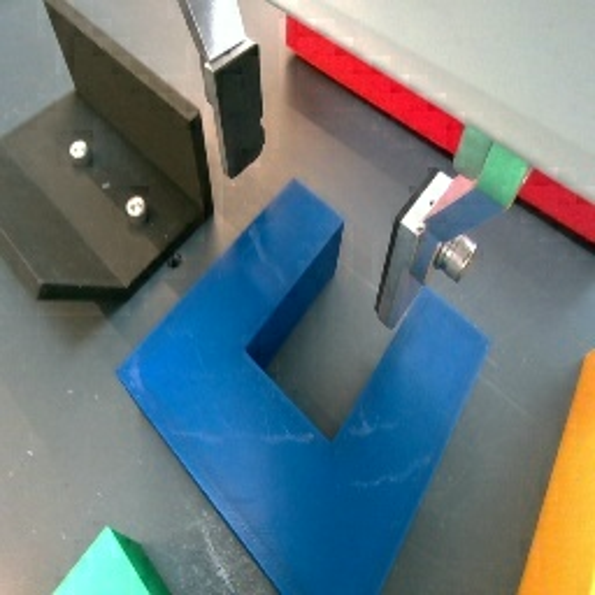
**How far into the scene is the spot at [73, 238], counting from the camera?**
As far as I can tell, the spot at [73, 238] is 7 inches from the camera.

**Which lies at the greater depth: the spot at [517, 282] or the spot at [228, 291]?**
Depth comparison of the spot at [517, 282] and the spot at [228, 291]: the farther is the spot at [517, 282].

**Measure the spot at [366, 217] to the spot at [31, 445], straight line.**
A string stretched from the spot at [366, 217] to the spot at [31, 445] would measure 7 inches.

